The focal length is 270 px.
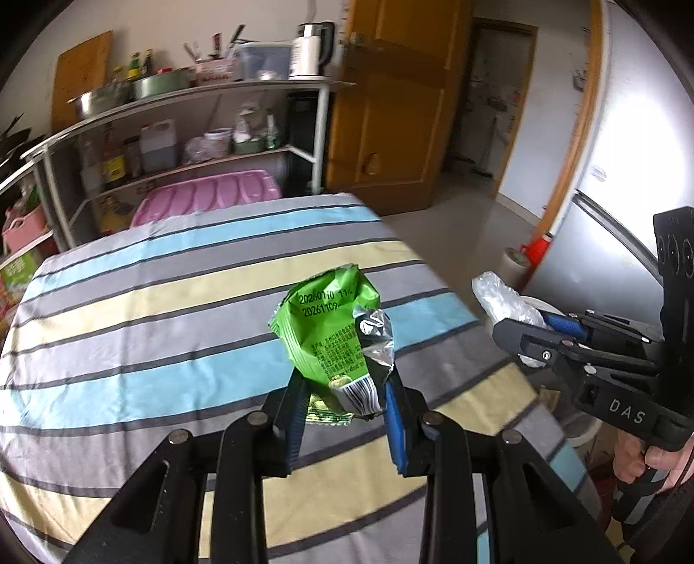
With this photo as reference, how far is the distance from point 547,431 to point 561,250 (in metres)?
0.684

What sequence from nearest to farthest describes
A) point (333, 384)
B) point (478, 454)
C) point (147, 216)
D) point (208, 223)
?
point (478, 454) → point (333, 384) → point (208, 223) → point (147, 216)

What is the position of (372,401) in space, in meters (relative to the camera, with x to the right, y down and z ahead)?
(0.010, 0.048, 0.099)

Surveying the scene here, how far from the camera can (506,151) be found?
1976 millimetres

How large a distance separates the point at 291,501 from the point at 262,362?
104mm

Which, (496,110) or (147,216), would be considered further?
(496,110)

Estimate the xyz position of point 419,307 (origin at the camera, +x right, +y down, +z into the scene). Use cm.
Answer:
(7.0, 2.5, 25.2)

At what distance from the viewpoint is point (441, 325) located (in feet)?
0.779

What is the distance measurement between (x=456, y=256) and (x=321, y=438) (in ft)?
4.367

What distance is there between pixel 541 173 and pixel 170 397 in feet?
8.802

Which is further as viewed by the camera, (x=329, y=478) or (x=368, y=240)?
(x=368, y=240)

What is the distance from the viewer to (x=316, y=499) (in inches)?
4.64

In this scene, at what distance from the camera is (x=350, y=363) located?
3.89 inches

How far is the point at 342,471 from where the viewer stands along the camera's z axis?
134 mm

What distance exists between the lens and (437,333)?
230 mm

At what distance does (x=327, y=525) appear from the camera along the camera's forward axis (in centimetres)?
10.5

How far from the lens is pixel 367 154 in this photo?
3.901ft

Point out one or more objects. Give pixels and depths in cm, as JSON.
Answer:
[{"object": "crumpled green snack wrapper", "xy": [330, 334], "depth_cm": 10.1}, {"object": "striped tablecloth", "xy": [143, 311], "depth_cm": 20.1}]
